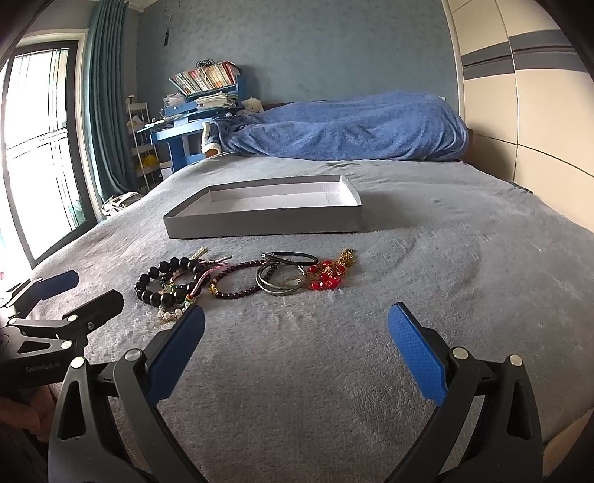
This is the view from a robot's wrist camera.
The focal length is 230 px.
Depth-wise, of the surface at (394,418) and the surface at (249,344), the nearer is the surface at (394,418).
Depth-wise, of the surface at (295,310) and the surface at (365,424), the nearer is the surface at (365,424).
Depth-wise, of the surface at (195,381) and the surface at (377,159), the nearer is the surface at (195,381).
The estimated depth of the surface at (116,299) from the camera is 12.3 cm.
